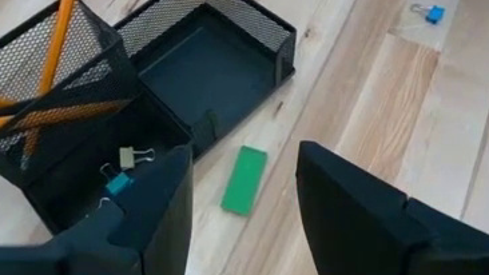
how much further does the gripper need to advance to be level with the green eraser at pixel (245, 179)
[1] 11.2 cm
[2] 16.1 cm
2
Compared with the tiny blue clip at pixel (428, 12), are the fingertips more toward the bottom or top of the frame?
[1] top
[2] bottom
2
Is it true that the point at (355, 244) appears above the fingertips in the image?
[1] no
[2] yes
1
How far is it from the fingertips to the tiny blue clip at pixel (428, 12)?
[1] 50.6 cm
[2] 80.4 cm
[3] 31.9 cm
3
